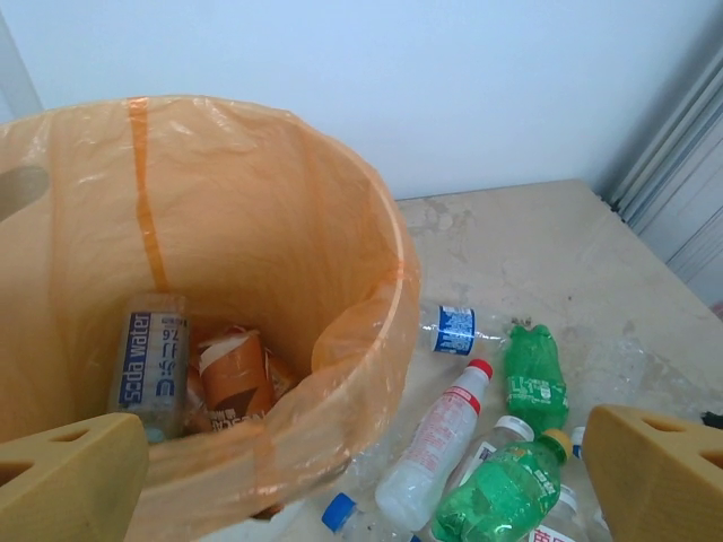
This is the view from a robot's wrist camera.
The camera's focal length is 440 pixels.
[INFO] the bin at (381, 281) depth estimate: 228 mm
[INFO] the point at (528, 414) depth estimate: 479 mm
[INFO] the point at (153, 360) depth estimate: 359 mm
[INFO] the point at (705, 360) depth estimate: 600 mm
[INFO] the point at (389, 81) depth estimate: 584 mm
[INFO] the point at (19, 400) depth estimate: 311 mm
